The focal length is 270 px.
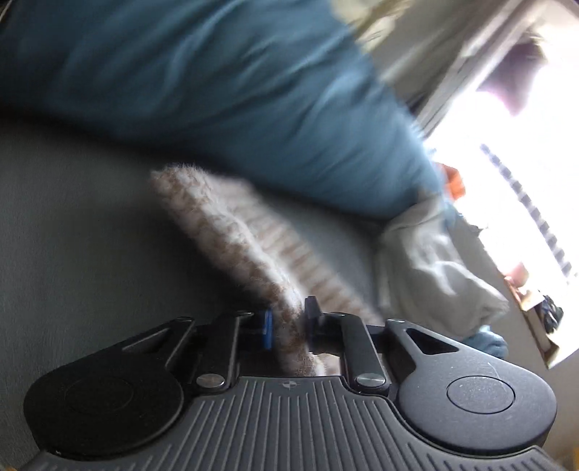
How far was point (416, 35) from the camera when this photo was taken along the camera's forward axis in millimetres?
930

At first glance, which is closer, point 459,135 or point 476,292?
point 476,292

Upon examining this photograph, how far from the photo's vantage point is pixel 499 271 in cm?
103.4

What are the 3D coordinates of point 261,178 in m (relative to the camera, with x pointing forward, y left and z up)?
(0.274, 0.029, 0.062)

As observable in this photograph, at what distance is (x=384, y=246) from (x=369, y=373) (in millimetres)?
356

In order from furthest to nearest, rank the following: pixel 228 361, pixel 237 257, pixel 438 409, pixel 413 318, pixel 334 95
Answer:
pixel 413 318, pixel 334 95, pixel 237 257, pixel 228 361, pixel 438 409

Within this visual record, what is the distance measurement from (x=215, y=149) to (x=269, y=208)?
8.2 centimetres

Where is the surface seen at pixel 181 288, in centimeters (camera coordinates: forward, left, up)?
(15.8, 6.7, -3.1)

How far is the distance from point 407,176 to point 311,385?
0.387 metres

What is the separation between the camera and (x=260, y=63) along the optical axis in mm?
191

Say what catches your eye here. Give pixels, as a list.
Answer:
- sweater (231, 232)

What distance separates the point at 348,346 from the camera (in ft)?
0.259

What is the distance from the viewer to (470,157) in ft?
5.420

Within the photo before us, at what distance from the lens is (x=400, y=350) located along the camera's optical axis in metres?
0.077

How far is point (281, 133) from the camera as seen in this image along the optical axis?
0.232m

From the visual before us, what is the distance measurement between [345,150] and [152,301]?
0.788 feet

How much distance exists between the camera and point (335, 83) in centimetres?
24.3

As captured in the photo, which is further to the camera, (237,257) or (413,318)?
(413,318)
